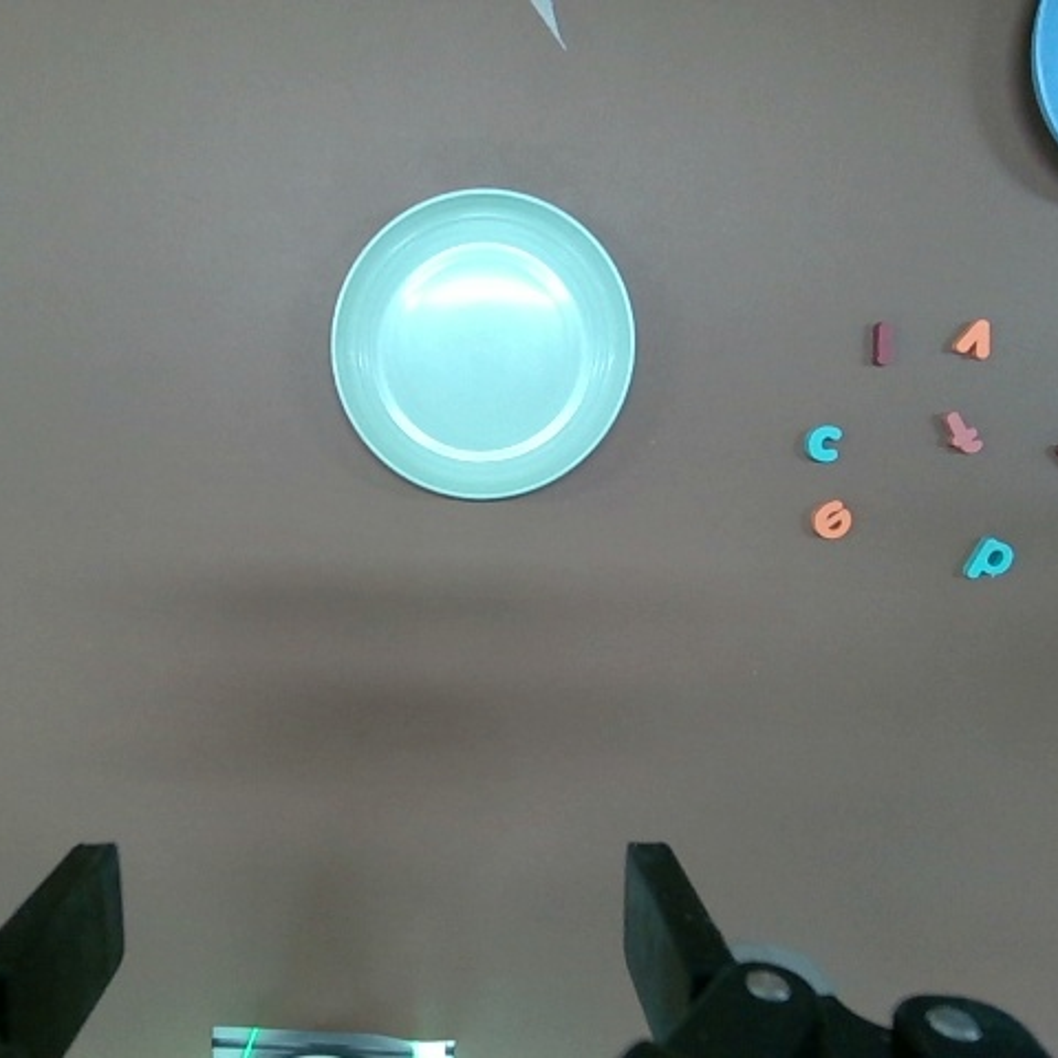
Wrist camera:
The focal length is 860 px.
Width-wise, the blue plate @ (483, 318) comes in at 0.195 metres.
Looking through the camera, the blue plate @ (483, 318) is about 0.567 metres away.
